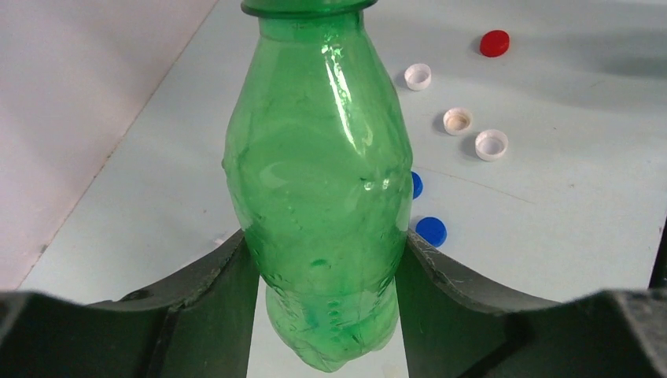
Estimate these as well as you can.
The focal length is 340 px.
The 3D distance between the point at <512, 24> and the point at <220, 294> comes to 46.4 centimetres.
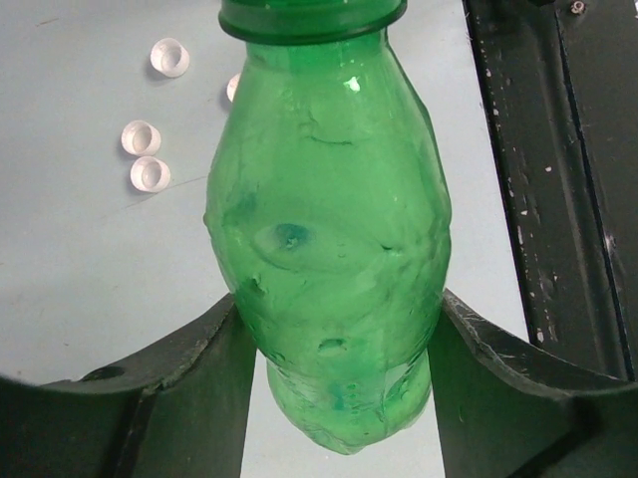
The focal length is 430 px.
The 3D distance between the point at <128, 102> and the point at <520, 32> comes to 35.0 centimetres.
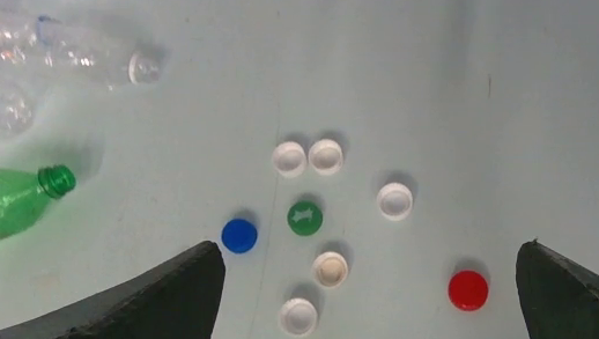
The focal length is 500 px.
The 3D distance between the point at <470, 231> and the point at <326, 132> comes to 16.4 centimetres.
